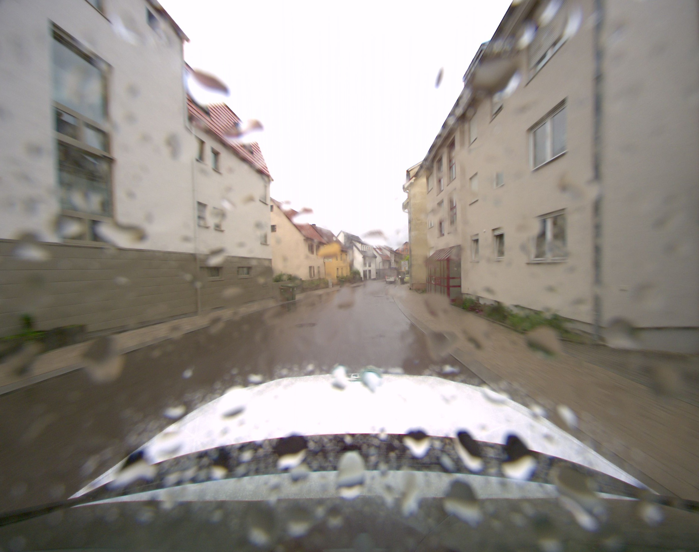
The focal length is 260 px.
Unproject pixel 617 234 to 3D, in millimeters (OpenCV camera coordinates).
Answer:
(5607, -850, 5572)

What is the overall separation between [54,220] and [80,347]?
10.4 ft

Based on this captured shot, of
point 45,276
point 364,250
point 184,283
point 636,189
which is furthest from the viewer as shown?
point 364,250

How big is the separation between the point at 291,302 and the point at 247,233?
16.3 feet

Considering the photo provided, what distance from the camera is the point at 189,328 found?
26.6ft

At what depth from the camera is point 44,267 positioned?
20.4ft

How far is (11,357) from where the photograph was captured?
5285 mm

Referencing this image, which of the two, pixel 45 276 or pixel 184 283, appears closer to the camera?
pixel 45 276

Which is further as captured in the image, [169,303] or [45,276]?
[169,303]

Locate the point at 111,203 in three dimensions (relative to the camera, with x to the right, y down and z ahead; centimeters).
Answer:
(-746, -215, 803)

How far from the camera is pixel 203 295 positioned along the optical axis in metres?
11.8

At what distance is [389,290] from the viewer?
48033mm

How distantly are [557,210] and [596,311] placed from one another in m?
2.80

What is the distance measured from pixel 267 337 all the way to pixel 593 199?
26.9 feet

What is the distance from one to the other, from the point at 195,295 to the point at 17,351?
5932 mm

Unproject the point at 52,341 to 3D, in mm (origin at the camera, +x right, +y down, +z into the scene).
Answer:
(-6851, 1507, 5930)

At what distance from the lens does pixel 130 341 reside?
21.9 feet

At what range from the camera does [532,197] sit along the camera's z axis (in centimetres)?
792

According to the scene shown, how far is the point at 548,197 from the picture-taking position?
7201 mm

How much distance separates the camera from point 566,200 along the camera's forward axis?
660 cm

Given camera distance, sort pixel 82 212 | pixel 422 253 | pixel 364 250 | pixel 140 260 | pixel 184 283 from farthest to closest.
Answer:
pixel 364 250 → pixel 422 253 → pixel 184 283 → pixel 140 260 → pixel 82 212

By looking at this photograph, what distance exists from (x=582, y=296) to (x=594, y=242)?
129 cm
